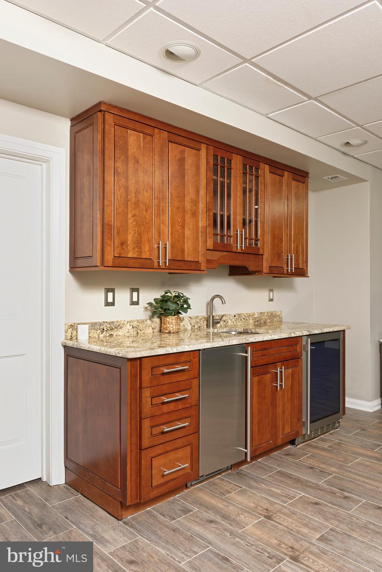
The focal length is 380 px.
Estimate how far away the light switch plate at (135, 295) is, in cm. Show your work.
Endpoints: (134, 287), (134, 305)
Physical size ≈ 13.4 cm
Apparent size = 305 - 287 = 18 px
Depth = focal length * physical size / apparent size = 380 * 13.4 / 18 = 282.9 cm
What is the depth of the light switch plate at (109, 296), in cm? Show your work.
Endpoints: (109, 288), (109, 306)
Physical size ≈ 13.4 cm
Apparent size = 306 - 288 = 18 px
Depth = focal length * physical size / apparent size = 380 * 13.4 / 18 = 282.9 cm
